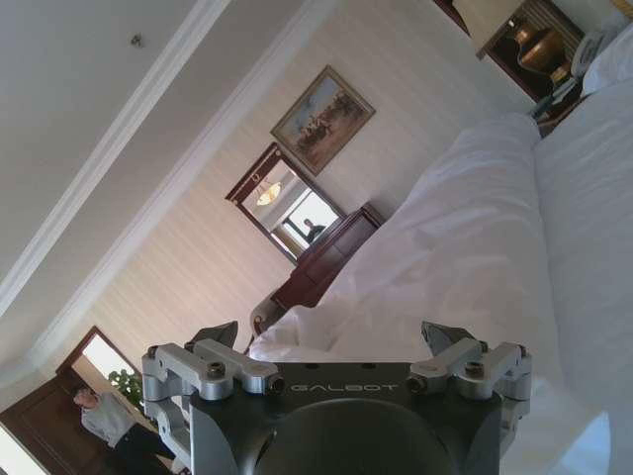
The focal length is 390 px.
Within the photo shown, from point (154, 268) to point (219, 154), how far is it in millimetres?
1467

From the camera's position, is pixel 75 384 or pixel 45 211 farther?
pixel 75 384

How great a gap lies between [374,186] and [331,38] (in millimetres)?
1365

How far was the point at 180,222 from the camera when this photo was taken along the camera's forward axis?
4.065 m

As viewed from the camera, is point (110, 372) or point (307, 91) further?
point (110, 372)

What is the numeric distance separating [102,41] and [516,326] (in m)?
2.589

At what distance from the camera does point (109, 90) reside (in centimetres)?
254.8

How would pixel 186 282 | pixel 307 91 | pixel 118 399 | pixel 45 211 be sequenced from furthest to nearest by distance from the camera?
pixel 118 399 > pixel 186 282 > pixel 307 91 > pixel 45 211

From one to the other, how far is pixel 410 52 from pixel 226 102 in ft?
5.621

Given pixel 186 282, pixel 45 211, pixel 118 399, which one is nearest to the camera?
pixel 45 211

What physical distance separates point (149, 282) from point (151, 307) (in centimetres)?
28.9

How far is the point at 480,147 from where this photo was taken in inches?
43.45

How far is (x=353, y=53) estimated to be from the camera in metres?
3.397

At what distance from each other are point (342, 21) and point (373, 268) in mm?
3250

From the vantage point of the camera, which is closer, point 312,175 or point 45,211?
point 45,211

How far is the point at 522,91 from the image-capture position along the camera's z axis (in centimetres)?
315.8

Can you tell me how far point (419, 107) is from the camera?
3.360 meters

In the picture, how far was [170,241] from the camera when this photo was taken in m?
4.134

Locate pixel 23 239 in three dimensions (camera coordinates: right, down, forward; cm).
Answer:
(-233.2, 0.2, 309.7)

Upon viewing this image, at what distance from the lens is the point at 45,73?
208.8 centimetres

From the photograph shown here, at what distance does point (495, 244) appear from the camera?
62.8 cm

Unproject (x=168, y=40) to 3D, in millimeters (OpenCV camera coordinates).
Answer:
(-980, -1365, 2624)

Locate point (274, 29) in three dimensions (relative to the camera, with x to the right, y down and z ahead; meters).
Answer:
(-0.324, -1.813, 3.311)
